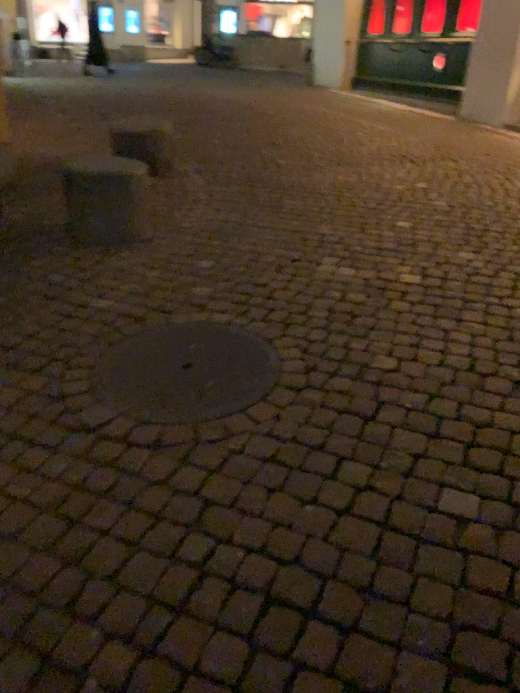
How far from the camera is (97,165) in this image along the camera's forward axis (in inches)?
138

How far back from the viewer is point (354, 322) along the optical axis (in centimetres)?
261

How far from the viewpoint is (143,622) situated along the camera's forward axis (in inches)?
52.0

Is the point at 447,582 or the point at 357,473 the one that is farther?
the point at 357,473

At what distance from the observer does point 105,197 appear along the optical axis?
135 inches

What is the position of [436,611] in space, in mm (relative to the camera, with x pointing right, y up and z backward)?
(406, -626, -1333)

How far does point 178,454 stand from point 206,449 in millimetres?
87

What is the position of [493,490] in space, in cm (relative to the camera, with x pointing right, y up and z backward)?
(66, -43, -165)

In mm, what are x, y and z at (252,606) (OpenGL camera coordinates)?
(-16, -624, -1356)

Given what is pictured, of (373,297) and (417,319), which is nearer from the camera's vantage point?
(417,319)

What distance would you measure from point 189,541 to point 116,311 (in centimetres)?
143

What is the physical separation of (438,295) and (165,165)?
9.73 ft

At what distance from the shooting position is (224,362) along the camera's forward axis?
2.30 metres

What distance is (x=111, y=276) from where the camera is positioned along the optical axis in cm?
306

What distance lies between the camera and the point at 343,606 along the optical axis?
4.43 feet

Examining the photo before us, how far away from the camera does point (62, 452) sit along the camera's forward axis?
1.85 m

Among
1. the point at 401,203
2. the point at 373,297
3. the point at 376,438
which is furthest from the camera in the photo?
the point at 401,203

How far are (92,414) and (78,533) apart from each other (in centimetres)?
54

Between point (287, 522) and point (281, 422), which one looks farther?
point (281, 422)

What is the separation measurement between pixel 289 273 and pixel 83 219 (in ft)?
4.42

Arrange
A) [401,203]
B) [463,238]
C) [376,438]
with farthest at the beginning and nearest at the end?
[401,203]
[463,238]
[376,438]

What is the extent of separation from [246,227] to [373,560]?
2.65 m

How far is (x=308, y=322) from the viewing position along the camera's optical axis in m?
2.61
